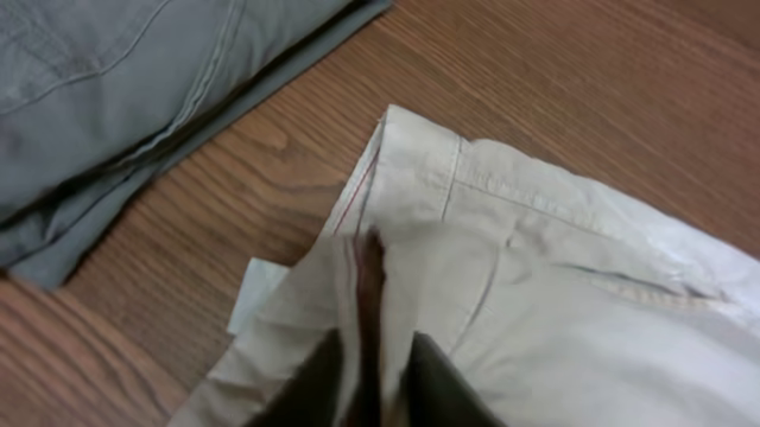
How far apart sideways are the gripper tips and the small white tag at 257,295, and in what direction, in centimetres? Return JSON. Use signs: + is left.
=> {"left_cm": 5.9}
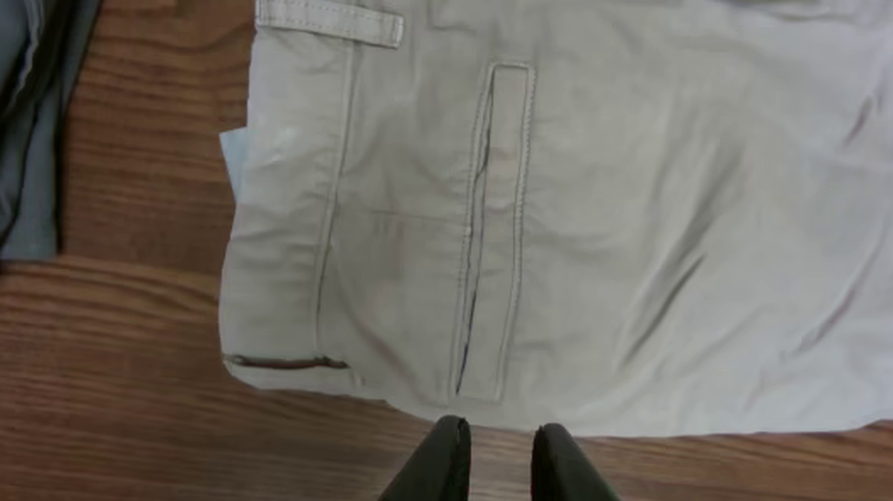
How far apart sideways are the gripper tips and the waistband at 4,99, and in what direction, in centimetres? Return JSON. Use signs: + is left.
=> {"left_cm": 18.1}
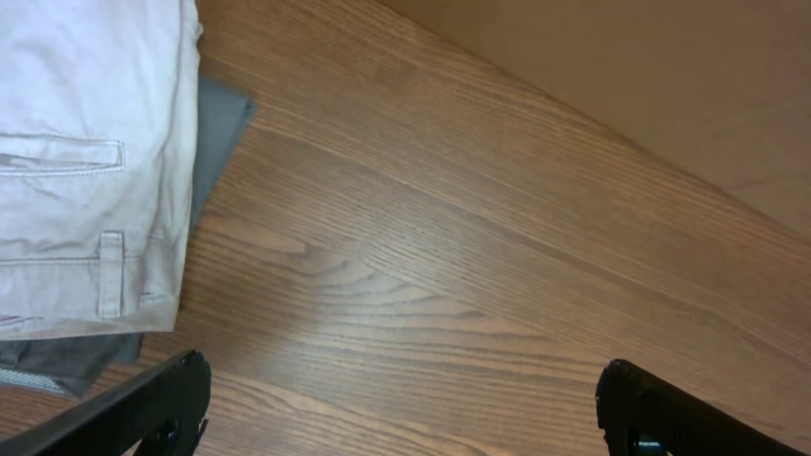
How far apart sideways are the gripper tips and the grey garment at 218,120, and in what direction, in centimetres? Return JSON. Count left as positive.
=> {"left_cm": 15.2}
